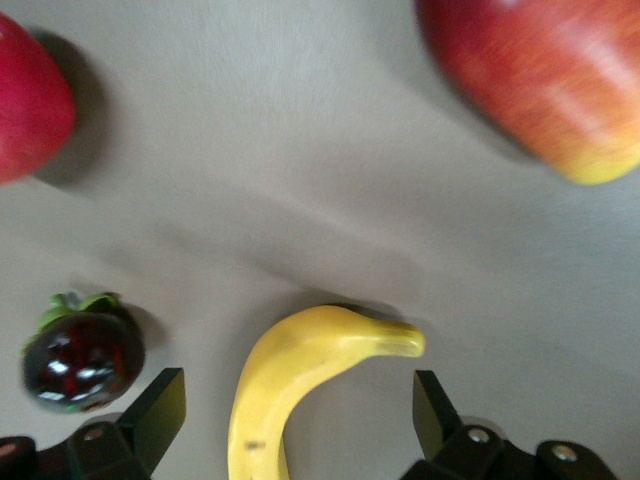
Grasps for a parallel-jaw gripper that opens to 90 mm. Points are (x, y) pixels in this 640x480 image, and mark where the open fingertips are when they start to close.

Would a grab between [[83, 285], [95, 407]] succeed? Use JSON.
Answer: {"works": true}

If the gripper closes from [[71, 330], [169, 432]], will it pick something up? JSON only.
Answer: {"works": false, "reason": "finger_hits_object"}

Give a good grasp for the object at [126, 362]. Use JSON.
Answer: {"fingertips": [[36, 295], [140, 400]]}

